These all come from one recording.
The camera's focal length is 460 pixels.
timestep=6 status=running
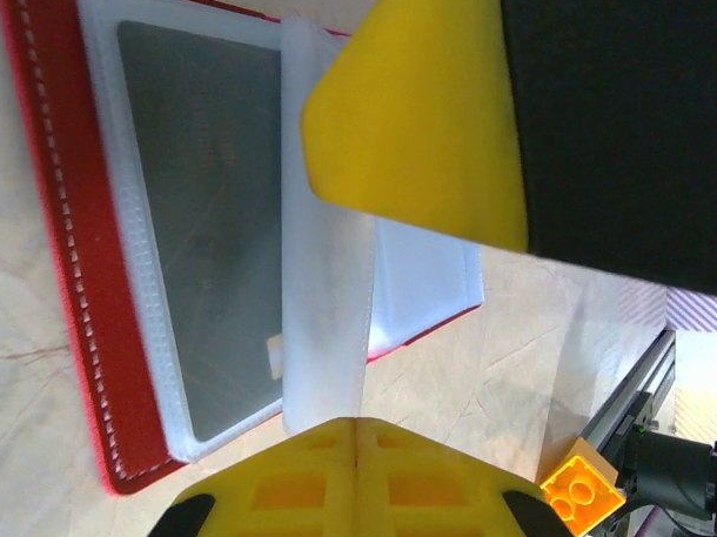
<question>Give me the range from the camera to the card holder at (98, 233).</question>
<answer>0.090 m</answer>
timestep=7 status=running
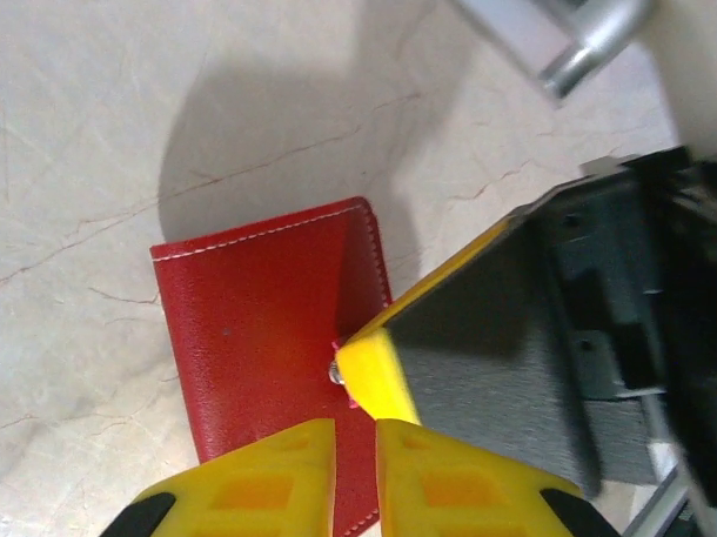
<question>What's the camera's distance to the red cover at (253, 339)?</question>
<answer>0.129 m</answer>
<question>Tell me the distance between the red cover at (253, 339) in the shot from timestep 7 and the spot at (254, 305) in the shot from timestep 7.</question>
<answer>0.009 m</answer>
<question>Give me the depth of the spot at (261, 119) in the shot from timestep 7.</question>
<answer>0.147 m</answer>
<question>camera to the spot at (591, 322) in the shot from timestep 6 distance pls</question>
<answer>0.354 m</answer>
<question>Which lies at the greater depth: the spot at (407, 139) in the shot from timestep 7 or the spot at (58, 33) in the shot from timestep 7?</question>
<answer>the spot at (407, 139) in the shot from timestep 7</answer>
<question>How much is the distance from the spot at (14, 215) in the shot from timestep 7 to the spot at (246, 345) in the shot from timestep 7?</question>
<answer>0.064 m</answer>
